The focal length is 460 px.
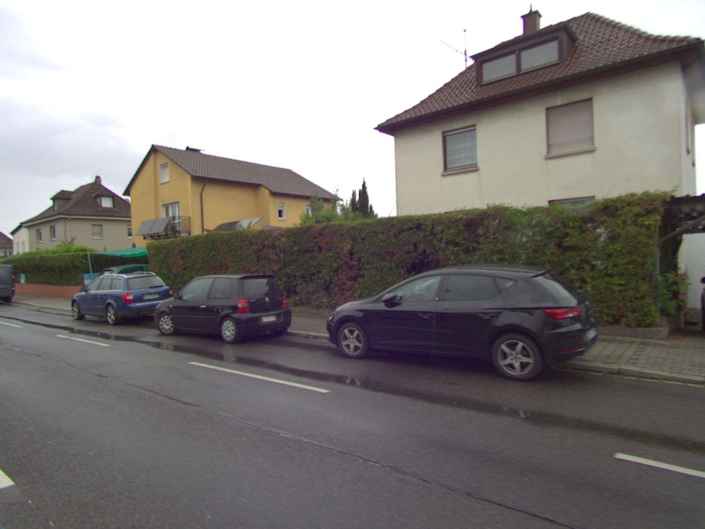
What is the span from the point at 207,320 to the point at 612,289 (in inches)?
309

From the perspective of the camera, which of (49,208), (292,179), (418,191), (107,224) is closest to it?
(418,191)

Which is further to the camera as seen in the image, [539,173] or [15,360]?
[539,173]

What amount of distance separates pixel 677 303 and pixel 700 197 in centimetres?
174

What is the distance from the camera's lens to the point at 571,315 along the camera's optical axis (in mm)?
5786

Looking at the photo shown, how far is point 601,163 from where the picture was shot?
45.4ft

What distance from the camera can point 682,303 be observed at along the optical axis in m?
8.12

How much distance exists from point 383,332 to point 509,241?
144 inches

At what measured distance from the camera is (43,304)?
846 inches

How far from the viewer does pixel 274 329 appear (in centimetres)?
970

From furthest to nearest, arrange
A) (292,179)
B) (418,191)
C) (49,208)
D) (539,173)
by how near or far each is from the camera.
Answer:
(49,208), (292,179), (418,191), (539,173)

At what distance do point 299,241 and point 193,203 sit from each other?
695 inches

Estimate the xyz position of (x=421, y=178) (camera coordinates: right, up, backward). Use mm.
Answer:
(2535, 3103, -17326)

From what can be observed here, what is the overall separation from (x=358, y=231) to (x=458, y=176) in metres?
6.32

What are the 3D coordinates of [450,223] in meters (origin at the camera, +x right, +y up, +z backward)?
(2.11, 0.87, -10.12)

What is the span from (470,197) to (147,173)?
944 inches

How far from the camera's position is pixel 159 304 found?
10807 mm

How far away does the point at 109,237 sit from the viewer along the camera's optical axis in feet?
138

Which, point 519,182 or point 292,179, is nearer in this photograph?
point 519,182

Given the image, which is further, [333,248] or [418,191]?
[418,191]

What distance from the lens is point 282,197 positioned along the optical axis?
32332 millimetres

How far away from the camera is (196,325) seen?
9709 mm

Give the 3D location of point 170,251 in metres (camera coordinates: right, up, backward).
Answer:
(-6.83, 0.45, -16.76)
